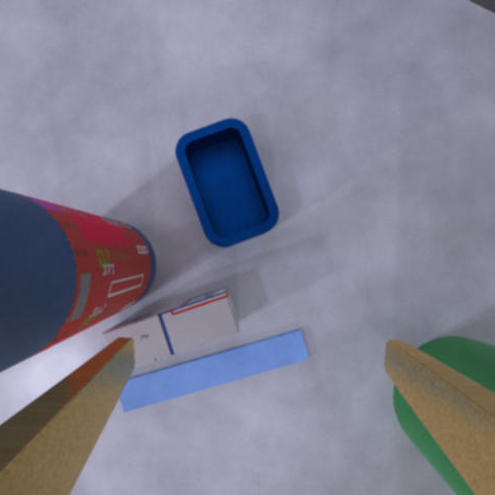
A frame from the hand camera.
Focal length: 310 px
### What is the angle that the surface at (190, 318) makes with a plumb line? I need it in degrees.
Roughly 90°

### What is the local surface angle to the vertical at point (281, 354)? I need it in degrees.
Roughly 90°

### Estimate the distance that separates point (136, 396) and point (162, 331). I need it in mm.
Roughly 63 millimeters

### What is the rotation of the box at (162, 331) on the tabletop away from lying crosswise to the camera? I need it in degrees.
Roughly 19°

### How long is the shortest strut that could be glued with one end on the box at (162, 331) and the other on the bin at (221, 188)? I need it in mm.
Roughly 27 millimeters

